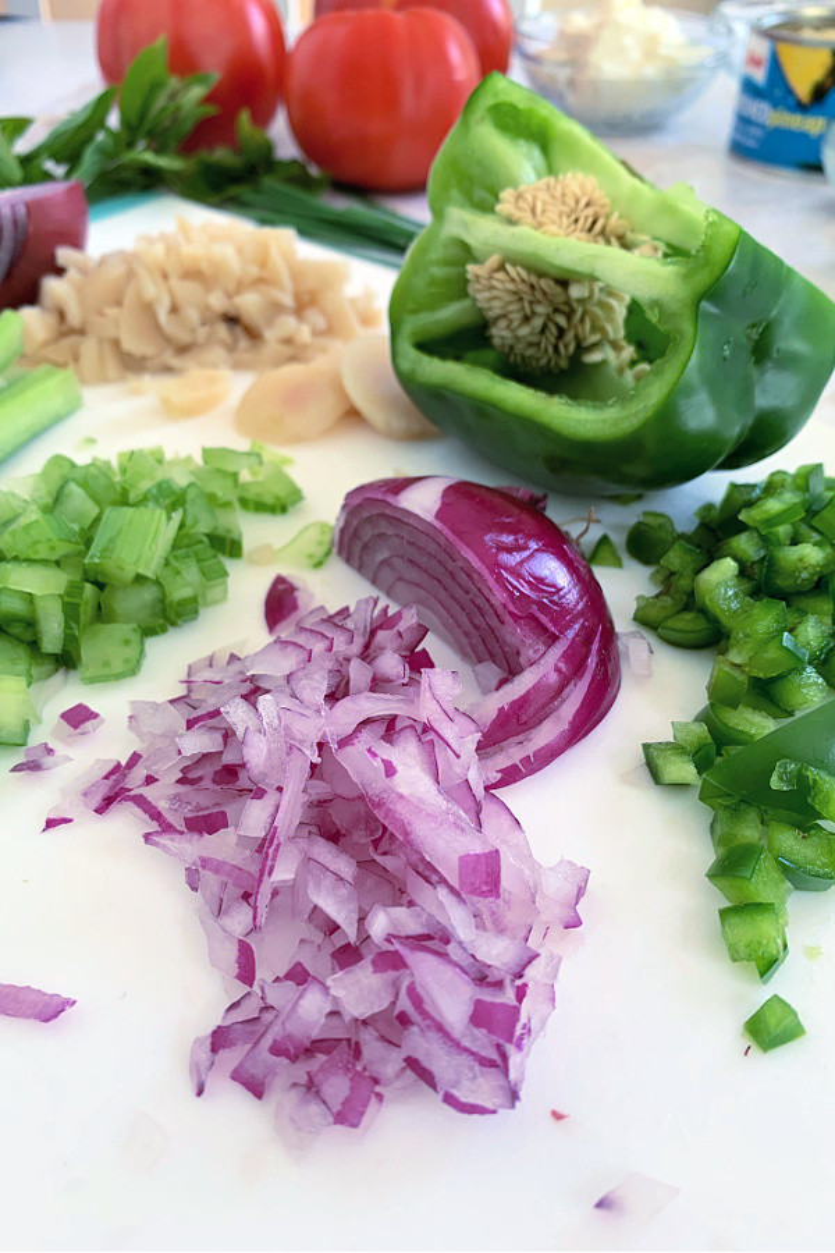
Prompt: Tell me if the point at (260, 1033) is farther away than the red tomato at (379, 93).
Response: No.

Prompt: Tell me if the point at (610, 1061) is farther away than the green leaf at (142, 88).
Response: No.

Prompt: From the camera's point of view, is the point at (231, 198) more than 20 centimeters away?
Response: Yes.

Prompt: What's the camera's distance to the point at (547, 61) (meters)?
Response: About 0.586 meters from the camera.

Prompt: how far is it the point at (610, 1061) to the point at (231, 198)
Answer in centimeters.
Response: It comes to 36.5 centimeters.

